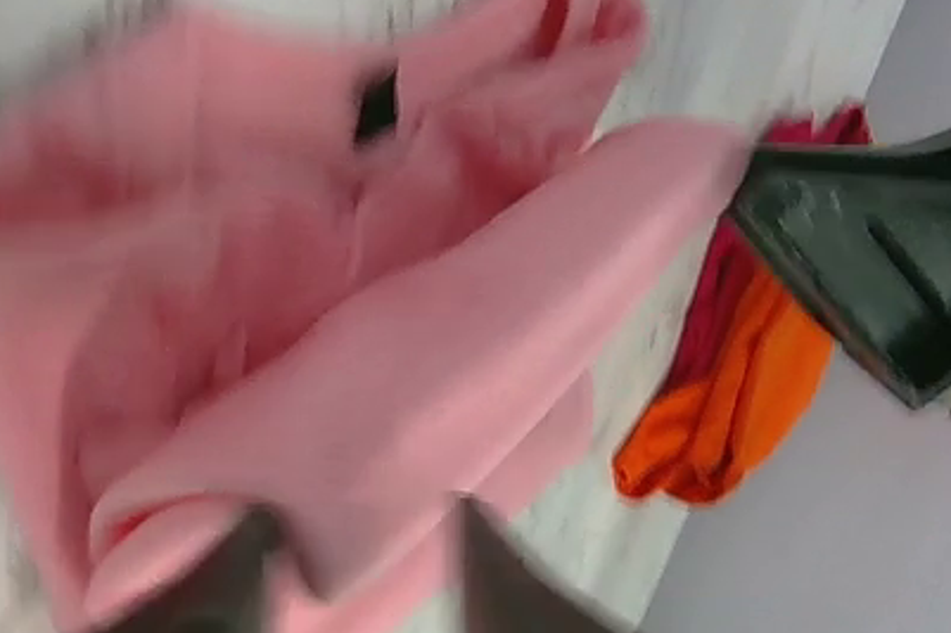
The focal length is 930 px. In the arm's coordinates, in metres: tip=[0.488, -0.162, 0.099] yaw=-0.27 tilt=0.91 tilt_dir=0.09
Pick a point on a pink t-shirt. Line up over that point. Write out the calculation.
Pink t-shirt: at (216, 271)
Where the gripper would land: (270, 460)
Gap right in the picture: about 0.036 m (as if seen from straight overhead; perspective puts the point's pixel left of the landing spot)
Gap up in the picture: about 0.005 m
Picture right, in the arm's axes = (cos(yaw), sin(yaw)) = (cos(-0.27), sin(-0.27)) = (0.964, -0.267)
Picture up, in the arm's axes = (-sin(yaw), cos(yaw)) = (0.267, 0.964)
Move = gap right * picture right + gap up * picture up = 0.036 * (0.964, -0.267) + 0.005 * (0.267, 0.964) = (0.036, -0.005) m
Goal = tip + move = (0.488, -0.162) + (0.036, -0.005) = (0.524, -0.167) m
Length of the move = sqrt(0.036^2 + (-0.005)^2) = 0.036 m
Lined up before the move (within 0.02 m)? 0.036 >= 0.02, so no
